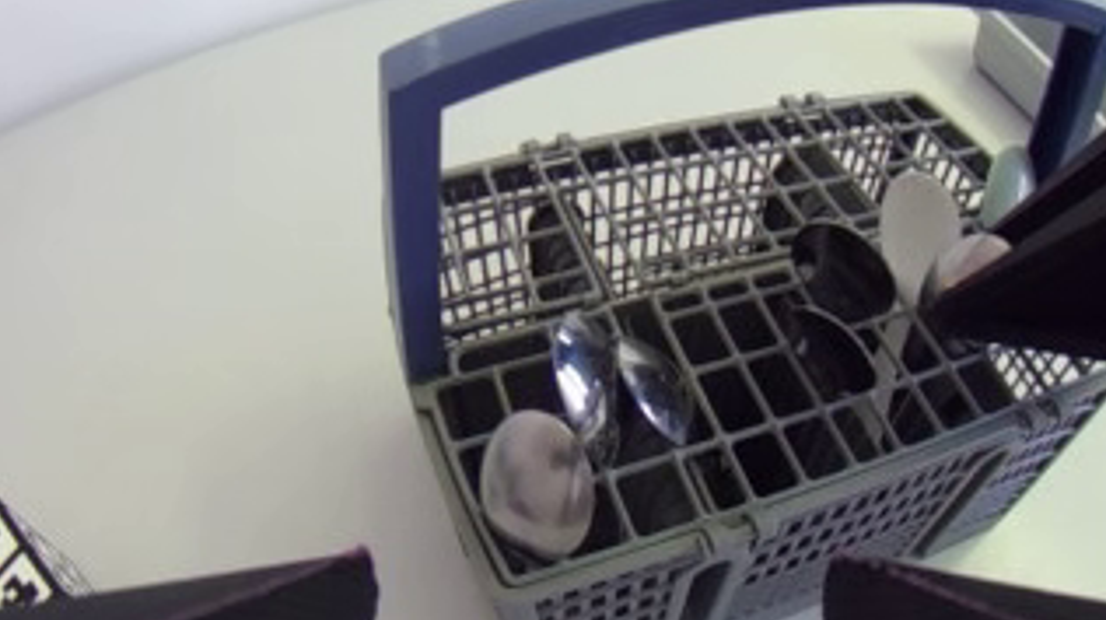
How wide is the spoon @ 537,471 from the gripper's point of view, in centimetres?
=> Around 2.5 centimetres
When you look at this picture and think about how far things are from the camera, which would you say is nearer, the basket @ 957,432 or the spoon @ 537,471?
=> The spoon
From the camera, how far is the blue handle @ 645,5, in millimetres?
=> Around 138 millimetres
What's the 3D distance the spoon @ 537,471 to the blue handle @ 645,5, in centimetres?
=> Around 9.9 centimetres
